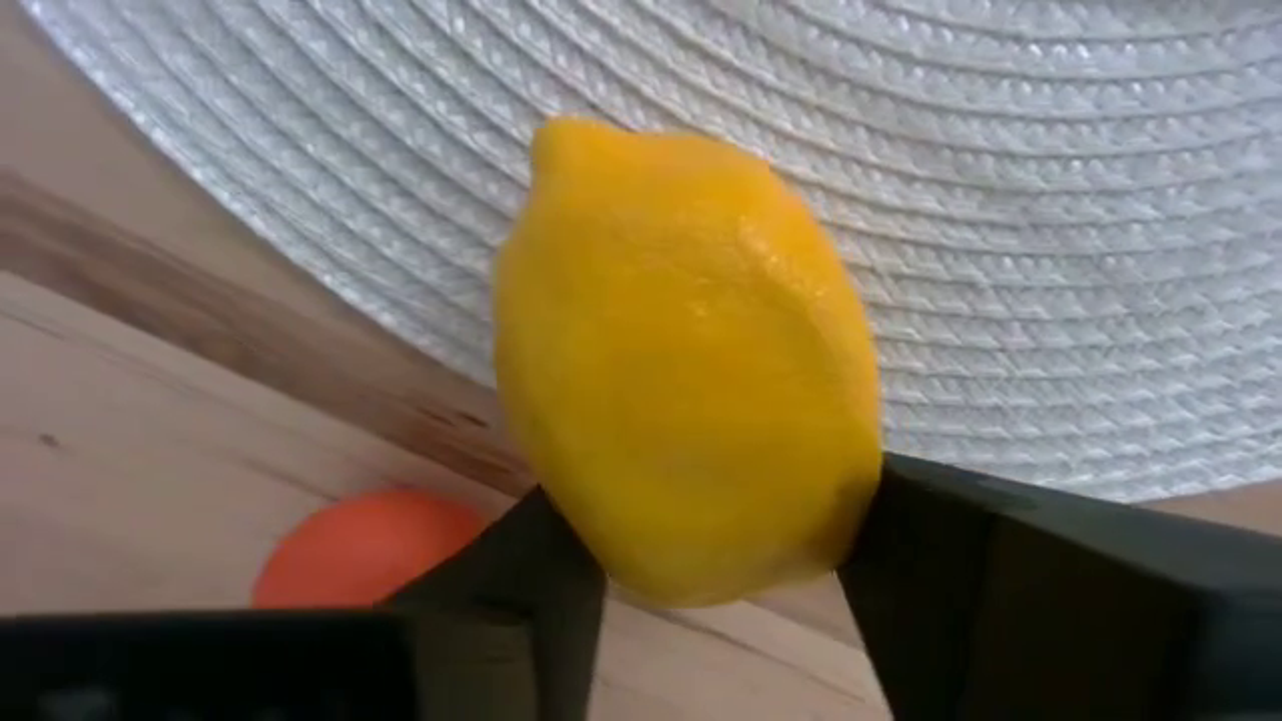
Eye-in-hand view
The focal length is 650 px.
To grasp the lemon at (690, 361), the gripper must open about 4.9 cm.
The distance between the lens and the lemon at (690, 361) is 7.7 cm.
